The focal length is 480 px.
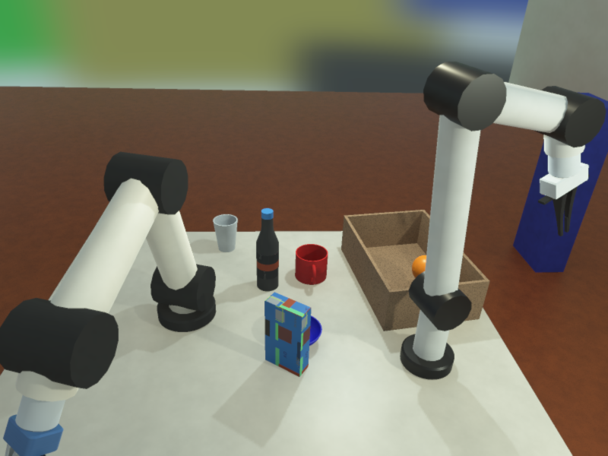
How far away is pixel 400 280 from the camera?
1348mm

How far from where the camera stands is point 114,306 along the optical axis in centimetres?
121.5

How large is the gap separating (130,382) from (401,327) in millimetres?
637

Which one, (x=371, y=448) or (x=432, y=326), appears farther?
(x=432, y=326)

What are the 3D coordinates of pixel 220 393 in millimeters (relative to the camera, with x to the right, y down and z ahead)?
(-175, 344, 987)

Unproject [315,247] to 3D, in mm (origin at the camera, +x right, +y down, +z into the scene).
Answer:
(34, 56, 1362)

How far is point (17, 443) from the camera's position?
0.672 meters

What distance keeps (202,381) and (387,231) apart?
740mm

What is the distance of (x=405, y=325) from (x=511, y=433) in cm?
33.3

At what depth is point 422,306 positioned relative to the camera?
3.205ft

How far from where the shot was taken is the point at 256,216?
9.576ft

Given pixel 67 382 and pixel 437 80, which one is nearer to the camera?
pixel 67 382

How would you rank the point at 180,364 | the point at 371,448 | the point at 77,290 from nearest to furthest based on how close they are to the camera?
the point at 77,290 < the point at 371,448 < the point at 180,364

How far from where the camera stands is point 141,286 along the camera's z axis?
129.0 centimetres

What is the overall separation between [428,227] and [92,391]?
0.996 m

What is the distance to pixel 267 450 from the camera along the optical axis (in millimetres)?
877

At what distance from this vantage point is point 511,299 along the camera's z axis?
2.283 metres
